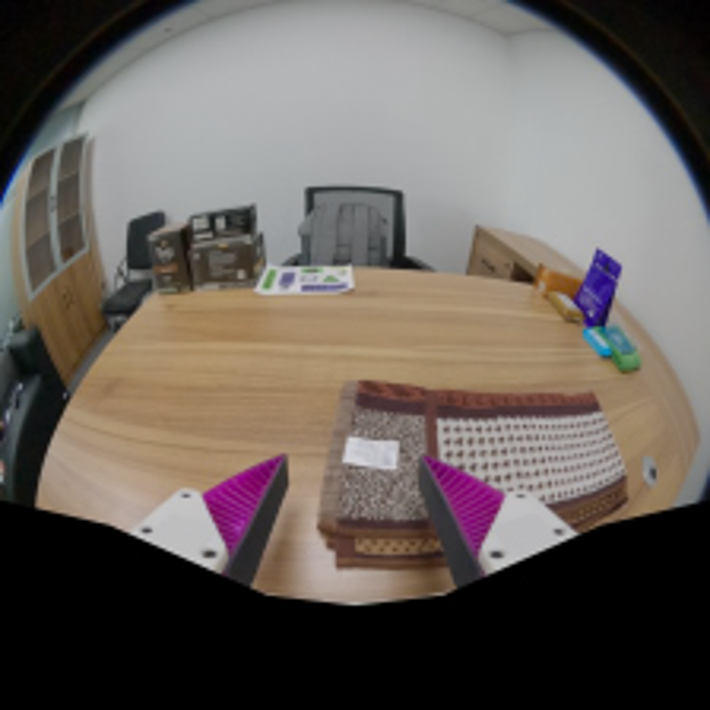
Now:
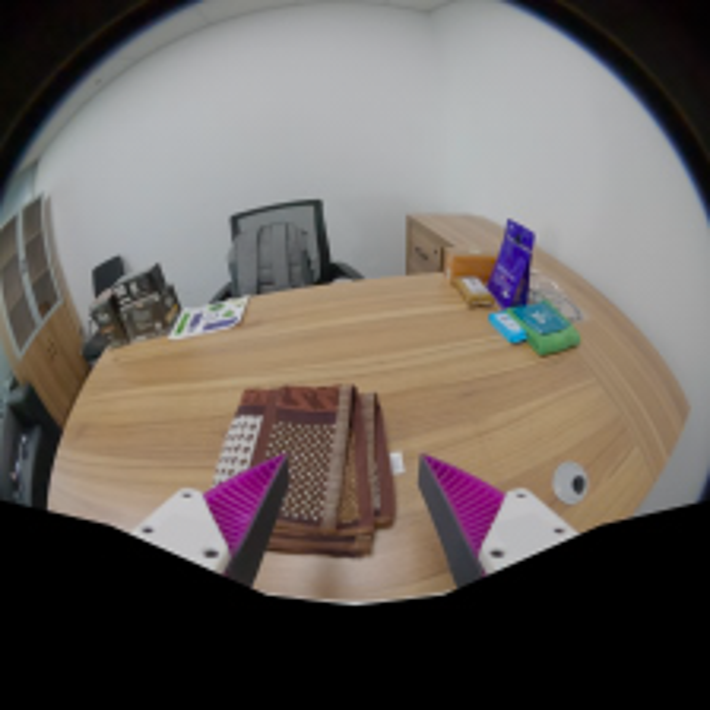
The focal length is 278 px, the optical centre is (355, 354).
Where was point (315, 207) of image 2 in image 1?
[395, 198]
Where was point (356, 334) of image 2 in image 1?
[484, 324]
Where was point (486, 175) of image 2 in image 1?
[550, 203]
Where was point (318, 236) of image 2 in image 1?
[395, 226]
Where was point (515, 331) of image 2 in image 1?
[603, 346]
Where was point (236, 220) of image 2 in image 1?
[312, 193]
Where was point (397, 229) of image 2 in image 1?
[457, 238]
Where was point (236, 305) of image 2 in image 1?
[338, 272]
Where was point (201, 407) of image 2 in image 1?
[327, 374]
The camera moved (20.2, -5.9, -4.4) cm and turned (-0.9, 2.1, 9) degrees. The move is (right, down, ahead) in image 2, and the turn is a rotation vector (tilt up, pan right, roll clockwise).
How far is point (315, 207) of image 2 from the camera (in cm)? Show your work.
In image 1: (395, 198)
Lens distortion: too large to triangulate
Depth ≈ 106.6 cm
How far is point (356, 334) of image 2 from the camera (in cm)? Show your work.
In image 1: (484, 324)
Lens distortion: too large to triangulate
Depth ≈ 51.2 cm
